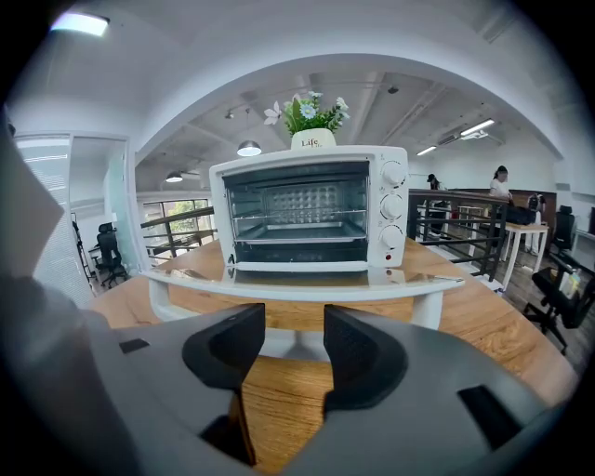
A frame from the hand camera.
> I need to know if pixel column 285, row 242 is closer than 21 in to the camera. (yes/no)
Yes.
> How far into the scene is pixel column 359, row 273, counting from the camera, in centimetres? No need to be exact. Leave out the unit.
30
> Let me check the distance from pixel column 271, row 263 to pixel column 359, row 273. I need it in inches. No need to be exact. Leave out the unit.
8
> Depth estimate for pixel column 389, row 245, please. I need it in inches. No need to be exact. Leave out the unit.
11
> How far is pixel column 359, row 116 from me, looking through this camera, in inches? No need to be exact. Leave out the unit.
125
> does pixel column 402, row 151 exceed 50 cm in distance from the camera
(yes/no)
No.
